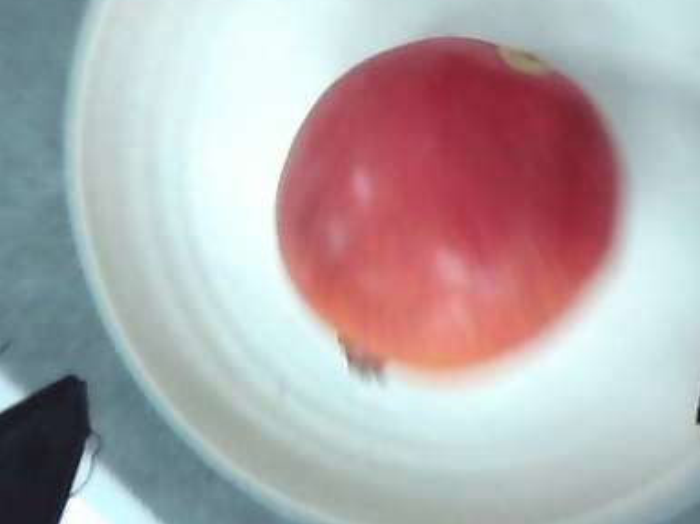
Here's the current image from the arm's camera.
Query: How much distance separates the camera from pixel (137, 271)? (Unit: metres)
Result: approximately 0.253 metres
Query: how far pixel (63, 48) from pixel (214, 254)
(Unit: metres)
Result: approximately 0.082 metres
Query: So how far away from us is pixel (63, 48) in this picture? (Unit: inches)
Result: approximately 10.3 inches
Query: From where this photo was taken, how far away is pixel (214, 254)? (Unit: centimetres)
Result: approximately 25.7 centimetres
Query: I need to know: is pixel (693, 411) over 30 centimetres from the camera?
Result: no
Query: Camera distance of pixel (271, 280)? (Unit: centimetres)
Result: approximately 25.6 centimetres
